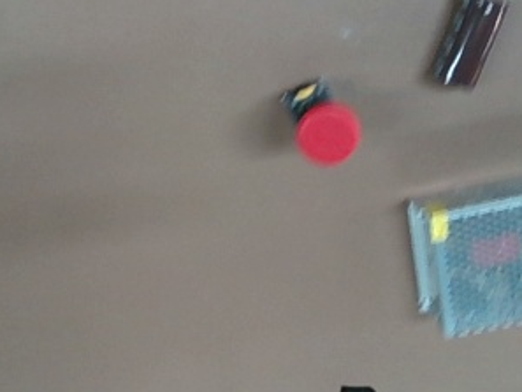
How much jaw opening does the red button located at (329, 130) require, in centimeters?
3.9 centimeters, roughly.
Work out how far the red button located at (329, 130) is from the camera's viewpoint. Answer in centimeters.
41.5 centimeters from the camera.
